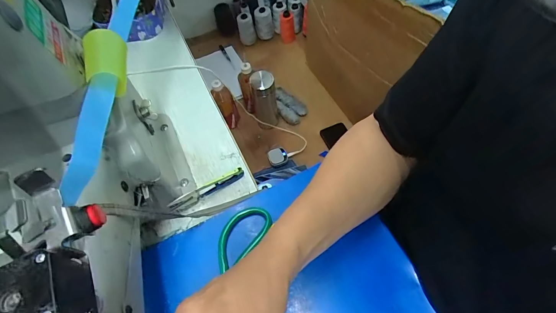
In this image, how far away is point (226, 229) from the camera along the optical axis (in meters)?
0.398

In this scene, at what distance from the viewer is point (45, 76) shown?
250 millimetres

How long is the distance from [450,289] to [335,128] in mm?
701

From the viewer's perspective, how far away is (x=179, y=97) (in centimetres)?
56.8

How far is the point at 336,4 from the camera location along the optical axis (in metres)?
0.688

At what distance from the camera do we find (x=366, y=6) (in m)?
0.643

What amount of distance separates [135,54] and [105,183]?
379mm

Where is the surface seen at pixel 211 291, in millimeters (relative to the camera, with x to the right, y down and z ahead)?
(-51, 105, 234)

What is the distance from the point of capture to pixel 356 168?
0.325 metres

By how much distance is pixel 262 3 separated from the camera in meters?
1.111

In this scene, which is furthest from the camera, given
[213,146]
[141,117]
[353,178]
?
[213,146]

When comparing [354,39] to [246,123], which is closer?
[354,39]

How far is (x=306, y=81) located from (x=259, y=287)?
2.969ft

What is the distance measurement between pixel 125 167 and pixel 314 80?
2.767ft

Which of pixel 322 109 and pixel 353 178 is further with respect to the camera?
pixel 322 109

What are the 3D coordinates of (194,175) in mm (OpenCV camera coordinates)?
(-131, 30, 470)

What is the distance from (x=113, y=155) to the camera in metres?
0.319

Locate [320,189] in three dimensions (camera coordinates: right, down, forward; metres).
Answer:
(0.043, 0.033, 0.305)

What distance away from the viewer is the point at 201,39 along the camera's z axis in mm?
1172

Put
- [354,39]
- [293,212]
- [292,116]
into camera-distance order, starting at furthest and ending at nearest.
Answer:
[292,116]
[354,39]
[293,212]

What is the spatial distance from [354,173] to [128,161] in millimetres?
244

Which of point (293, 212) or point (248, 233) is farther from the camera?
point (248, 233)

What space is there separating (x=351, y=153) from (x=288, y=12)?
875 mm
